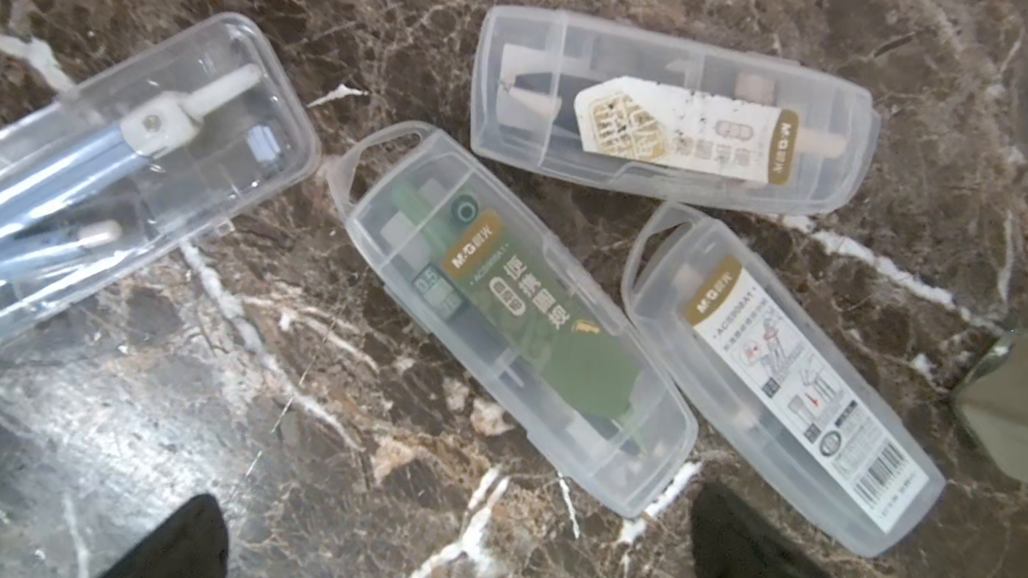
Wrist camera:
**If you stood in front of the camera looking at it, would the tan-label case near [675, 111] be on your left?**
yes

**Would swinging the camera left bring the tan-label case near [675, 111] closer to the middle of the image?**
no

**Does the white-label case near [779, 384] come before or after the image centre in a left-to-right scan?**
after

